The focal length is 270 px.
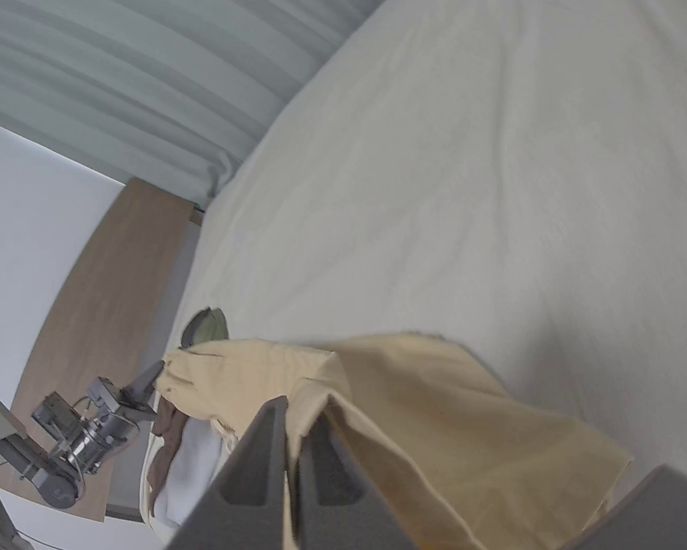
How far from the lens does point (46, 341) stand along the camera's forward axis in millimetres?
581

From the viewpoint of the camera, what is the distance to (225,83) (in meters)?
0.88

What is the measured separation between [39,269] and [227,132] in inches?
41.08

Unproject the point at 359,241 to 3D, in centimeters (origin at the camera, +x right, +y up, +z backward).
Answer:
(2.1, 4.2, -34.7)

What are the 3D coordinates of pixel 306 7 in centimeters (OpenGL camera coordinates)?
(-8.4, 96.2, -71.2)

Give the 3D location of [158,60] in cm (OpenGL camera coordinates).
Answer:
(-69.5, 85.5, -71.7)

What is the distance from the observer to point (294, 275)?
1.415 feet

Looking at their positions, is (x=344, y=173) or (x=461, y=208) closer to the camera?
(x=461, y=208)

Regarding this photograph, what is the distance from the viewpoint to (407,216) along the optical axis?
299mm

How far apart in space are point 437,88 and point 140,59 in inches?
46.03

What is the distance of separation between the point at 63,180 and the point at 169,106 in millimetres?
702

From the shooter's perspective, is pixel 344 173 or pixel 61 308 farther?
pixel 61 308

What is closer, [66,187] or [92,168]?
[66,187]

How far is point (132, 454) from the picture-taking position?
25.68 inches

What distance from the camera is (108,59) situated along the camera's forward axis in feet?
2.12

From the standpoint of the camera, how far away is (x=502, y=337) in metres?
0.19

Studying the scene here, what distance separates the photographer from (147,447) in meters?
0.70

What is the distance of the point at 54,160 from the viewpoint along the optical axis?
32.63 inches

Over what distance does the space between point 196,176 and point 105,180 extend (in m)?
0.54

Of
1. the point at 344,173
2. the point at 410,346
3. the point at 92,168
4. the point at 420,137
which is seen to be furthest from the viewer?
the point at 92,168

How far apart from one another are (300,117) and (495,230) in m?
0.76

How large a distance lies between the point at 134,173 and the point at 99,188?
228mm

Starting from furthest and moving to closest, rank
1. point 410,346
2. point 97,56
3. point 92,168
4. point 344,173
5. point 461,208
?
point 92,168
point 97,56
point 344,173
point 461,208
point 410,346
